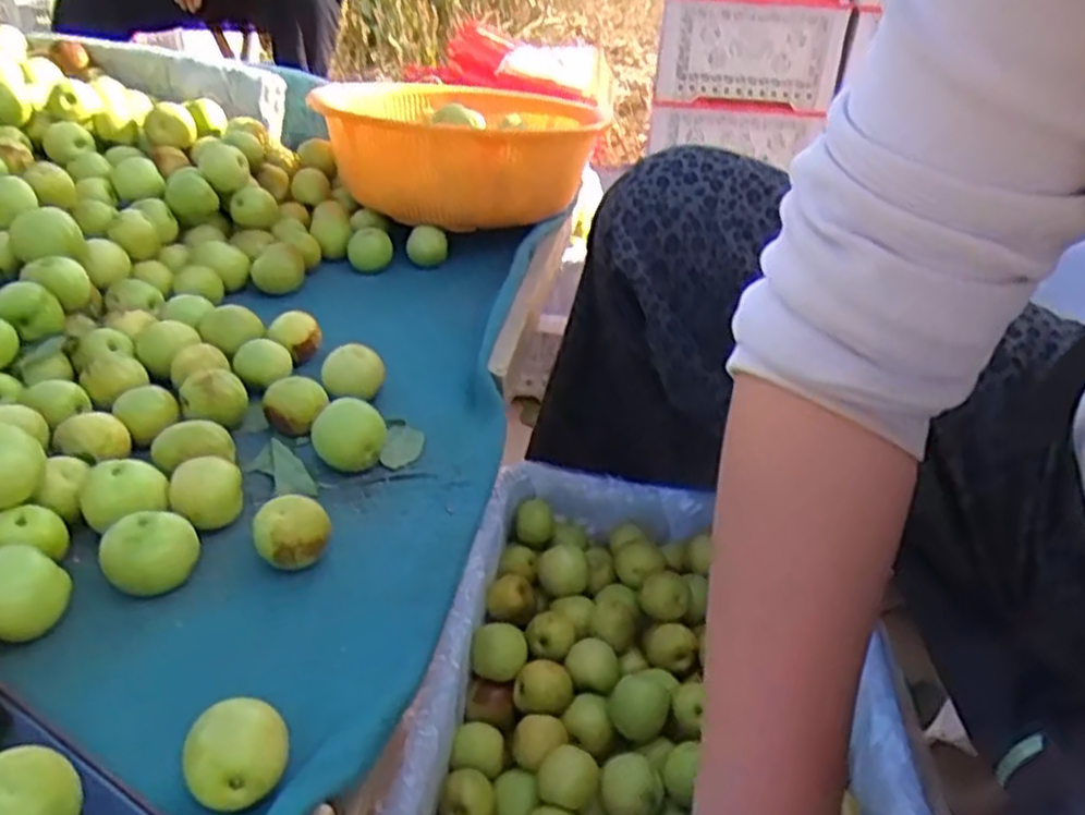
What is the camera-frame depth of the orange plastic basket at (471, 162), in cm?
77.6
